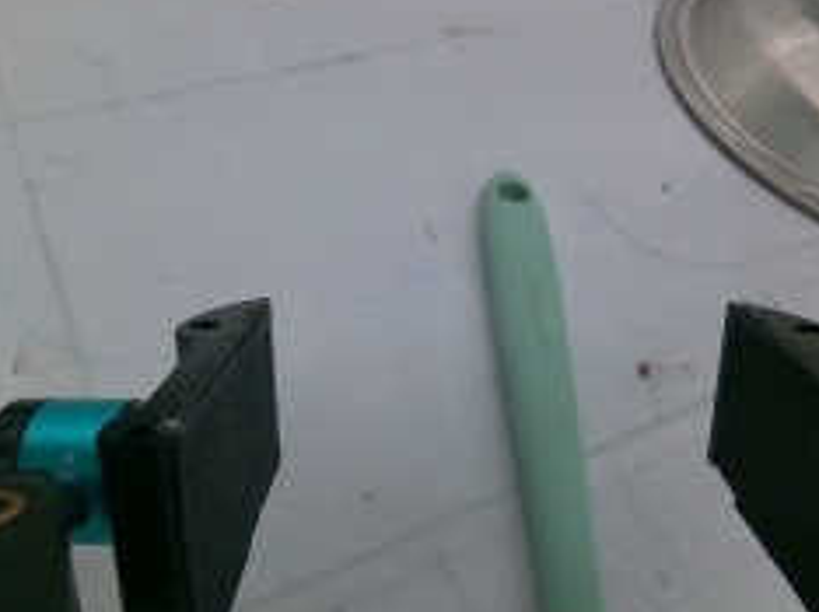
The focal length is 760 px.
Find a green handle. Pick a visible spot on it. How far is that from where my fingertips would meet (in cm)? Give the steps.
Where the fingertips would meet: at (488, 368), depth ≈ 11.4 cm
Green handle: at (540, 372), depth ≈ 15.5 cm
Ahead = object depth - fingertip depth = 15.5 - 11.4 = 4.1 cm
Right of the fingertips ≈ 1.4 cm
Down from the fingertips ≈ 0.4 cm
Straight-line distance = √(ahead² + right² + down²) = √(4.1² + 1.4² + 0.4²) = 4.4 cm
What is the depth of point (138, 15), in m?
0.210
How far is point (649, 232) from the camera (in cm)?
18.8
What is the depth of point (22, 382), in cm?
14.2
